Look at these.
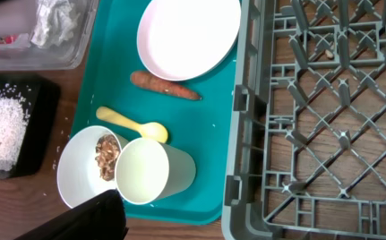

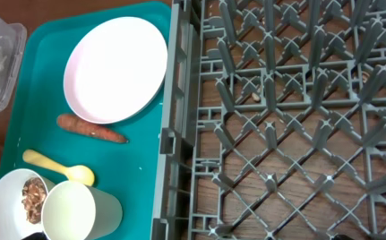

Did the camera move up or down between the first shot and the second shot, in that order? up
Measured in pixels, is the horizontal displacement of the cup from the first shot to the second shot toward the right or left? left
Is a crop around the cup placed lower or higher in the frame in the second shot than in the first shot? lower
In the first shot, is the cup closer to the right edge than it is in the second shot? yes
